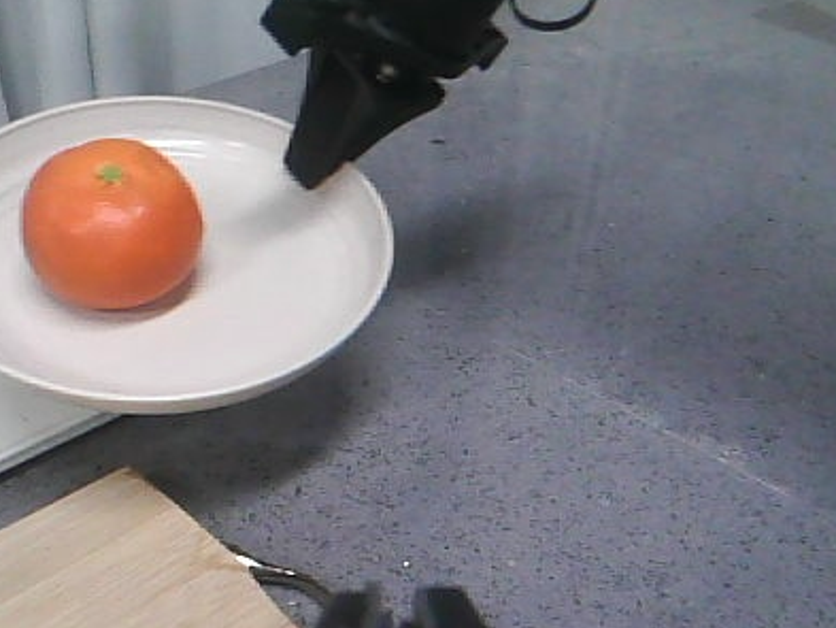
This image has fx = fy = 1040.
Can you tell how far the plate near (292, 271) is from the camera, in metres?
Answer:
Around 0.472 m.
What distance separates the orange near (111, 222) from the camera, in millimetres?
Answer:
Somewhere near 410 mm.
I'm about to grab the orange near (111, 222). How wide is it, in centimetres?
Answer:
Maybe 7.1 cm.
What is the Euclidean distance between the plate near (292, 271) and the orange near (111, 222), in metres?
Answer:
My estimate is 0.090 m.
